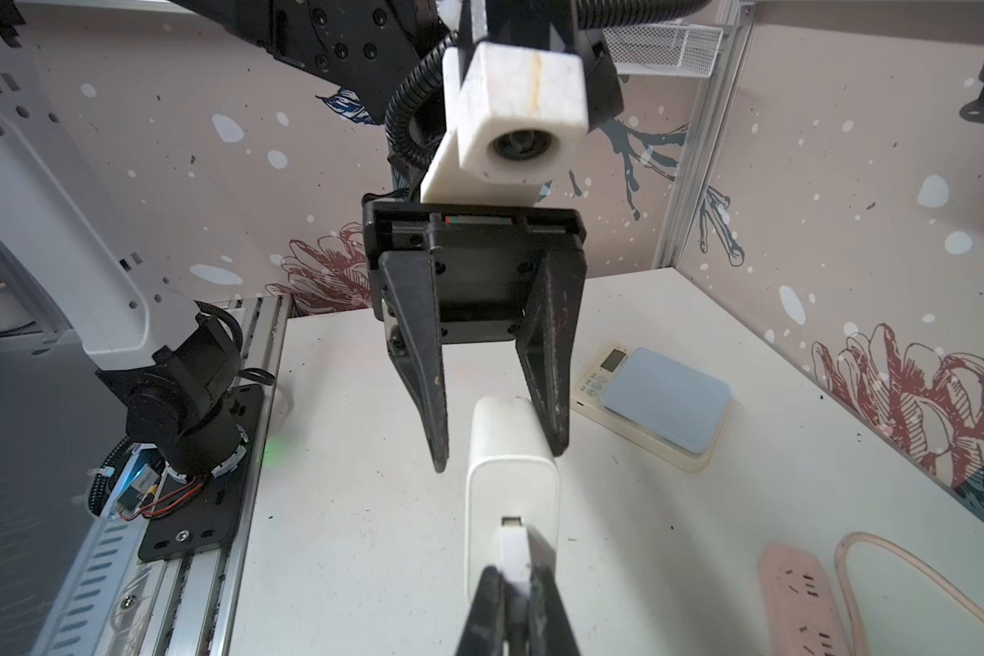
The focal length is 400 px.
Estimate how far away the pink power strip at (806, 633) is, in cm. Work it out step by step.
Physical size ≈ 5.2 cm
Opposite edges: (772, 641), (841, 627)
Size in the image = √((841 - 772)² + (641 - 627)²) = 70 px
Depth = focal length × physical size / size in the image = 400 × 5.2 / 70 = 29.7 cm
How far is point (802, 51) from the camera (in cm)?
56.6
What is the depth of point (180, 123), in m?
0.509
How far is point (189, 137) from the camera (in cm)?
52.0
